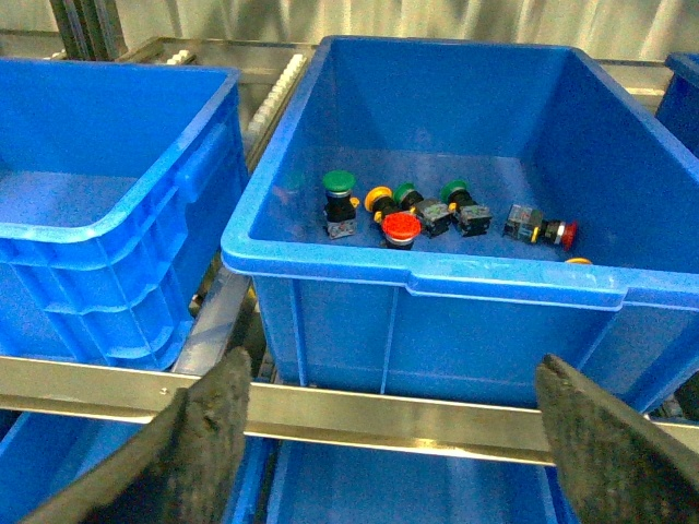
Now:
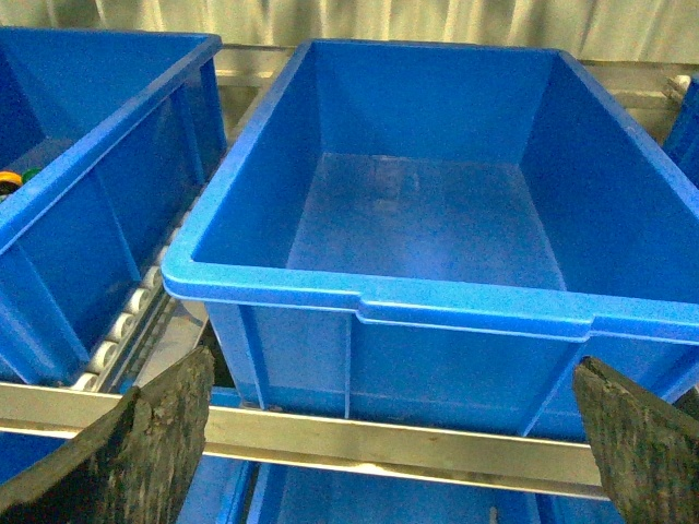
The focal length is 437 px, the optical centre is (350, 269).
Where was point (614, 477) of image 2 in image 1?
on the gripper
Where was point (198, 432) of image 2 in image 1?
on the gripper
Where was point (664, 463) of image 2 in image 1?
on the gripper
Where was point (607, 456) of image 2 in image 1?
on the gripper
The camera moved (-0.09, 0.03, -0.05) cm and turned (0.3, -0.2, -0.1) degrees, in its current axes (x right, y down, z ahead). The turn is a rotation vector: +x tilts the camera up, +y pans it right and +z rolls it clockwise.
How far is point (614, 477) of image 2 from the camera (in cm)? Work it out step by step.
Same point in image 1: it moves with the camera, so can't triangulate
Depth by eye ≈ 8.7 cm
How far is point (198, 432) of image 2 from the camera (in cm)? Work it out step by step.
Same point in image 1: it moves with the camera, so can't triangulate
Depth by eye ≈ 9.2 cm
